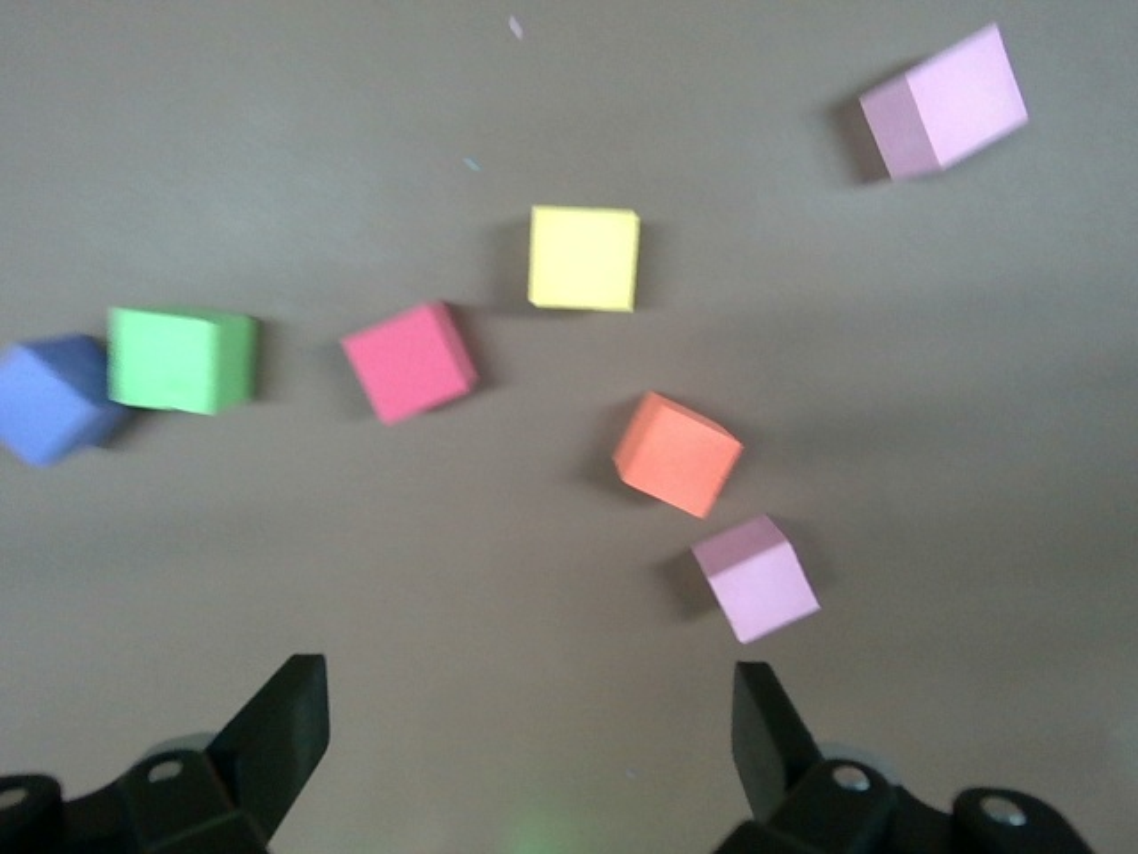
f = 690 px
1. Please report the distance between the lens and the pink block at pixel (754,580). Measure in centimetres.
It's 49.5 centimetres away.
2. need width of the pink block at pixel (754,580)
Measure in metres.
The pink block at pixel (754,580): about 0.065 metres.
